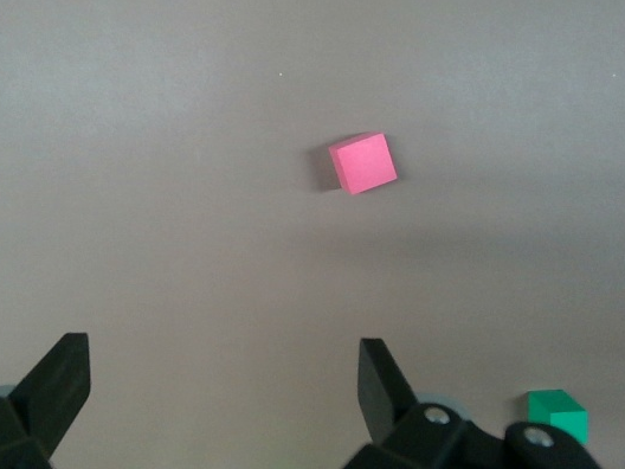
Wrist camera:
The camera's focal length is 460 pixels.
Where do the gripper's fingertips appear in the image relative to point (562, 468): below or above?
Above.

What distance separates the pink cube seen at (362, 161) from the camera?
552 millimetres.

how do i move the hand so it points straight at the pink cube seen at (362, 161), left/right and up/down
Right 141 millimetres / up 62 millimetres.

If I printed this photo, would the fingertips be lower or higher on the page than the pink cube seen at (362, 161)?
Lower.

